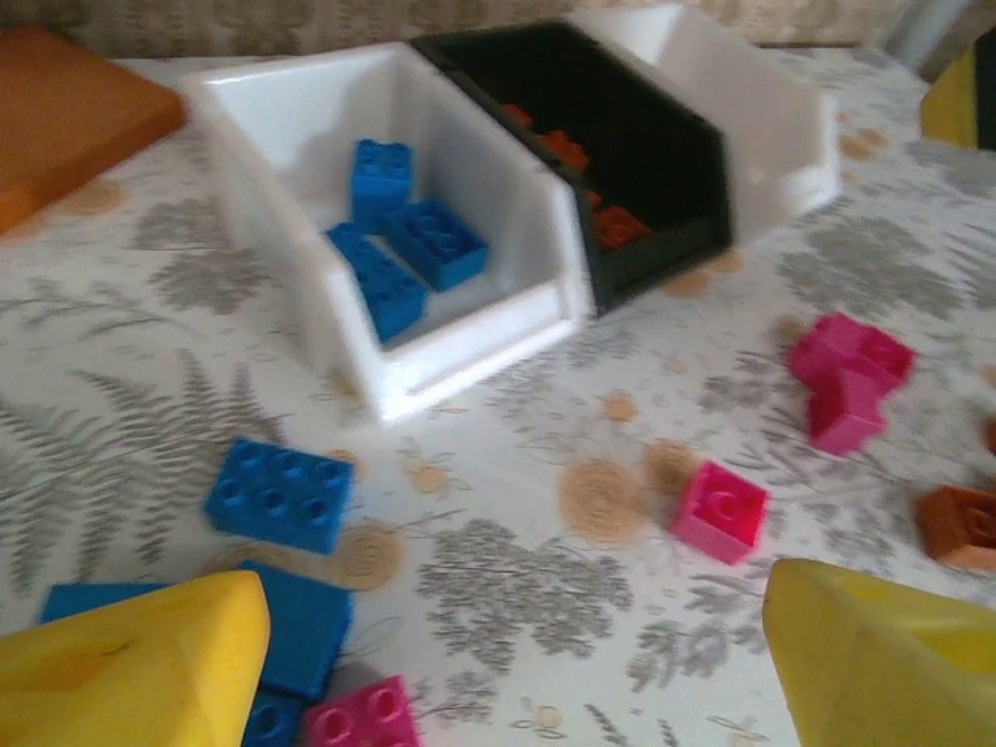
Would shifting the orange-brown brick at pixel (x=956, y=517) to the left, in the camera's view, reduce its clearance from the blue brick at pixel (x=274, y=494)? Yes.
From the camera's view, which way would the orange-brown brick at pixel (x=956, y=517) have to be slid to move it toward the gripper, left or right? Left.
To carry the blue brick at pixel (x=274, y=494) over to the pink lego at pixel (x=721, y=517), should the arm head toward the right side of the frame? Yes.
